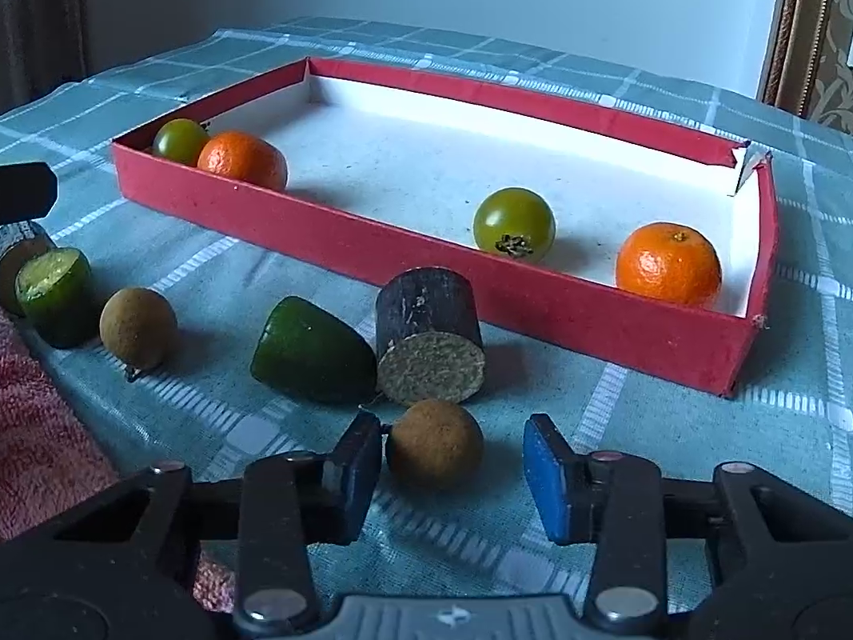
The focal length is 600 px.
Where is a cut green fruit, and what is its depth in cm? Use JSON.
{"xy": [308, 353], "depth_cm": 17.8}
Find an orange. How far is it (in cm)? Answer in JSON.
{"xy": [668, 262], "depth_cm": 21.6}
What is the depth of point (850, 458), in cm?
17.3
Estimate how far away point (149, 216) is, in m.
0.283
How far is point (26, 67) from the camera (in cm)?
87.2
